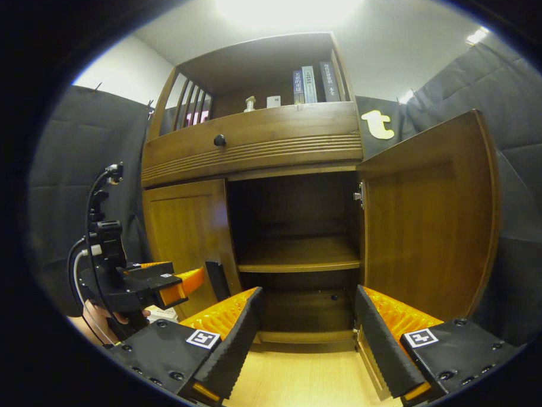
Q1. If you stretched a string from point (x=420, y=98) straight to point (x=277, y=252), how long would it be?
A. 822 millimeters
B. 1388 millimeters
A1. B. 1388 millimeters

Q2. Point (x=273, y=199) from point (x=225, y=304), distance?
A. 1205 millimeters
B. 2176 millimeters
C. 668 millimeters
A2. C. 668 millimeters

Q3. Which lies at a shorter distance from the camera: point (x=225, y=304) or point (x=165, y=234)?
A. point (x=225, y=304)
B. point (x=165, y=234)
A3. A. point (x=225, y=304)

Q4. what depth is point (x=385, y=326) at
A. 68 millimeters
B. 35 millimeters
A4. A. 68 millimeters

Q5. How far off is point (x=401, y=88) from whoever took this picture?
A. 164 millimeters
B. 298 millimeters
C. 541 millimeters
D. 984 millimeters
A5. D. 984 millimeters

